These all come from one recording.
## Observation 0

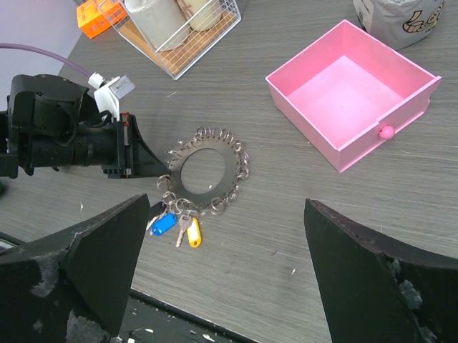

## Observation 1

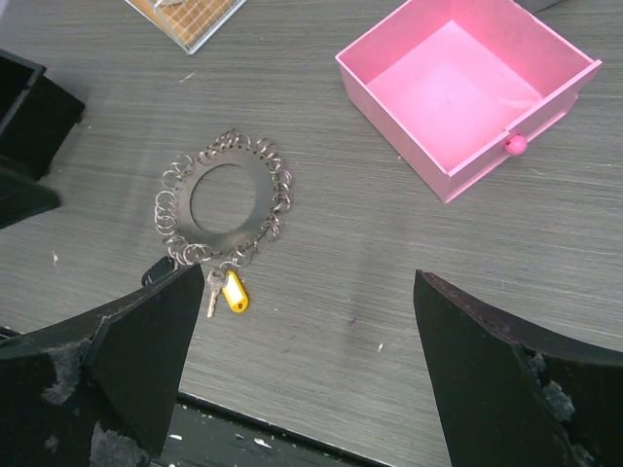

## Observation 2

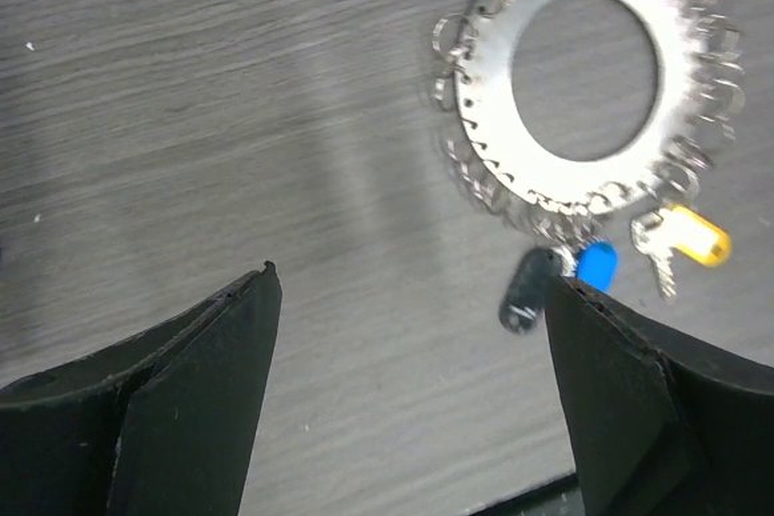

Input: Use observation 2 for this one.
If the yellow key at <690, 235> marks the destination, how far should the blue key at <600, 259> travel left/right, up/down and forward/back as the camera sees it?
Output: Right 2.2 in, up 0.5 in and forward 0.4 in.
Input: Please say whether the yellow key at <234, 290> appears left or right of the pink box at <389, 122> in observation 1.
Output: Left.
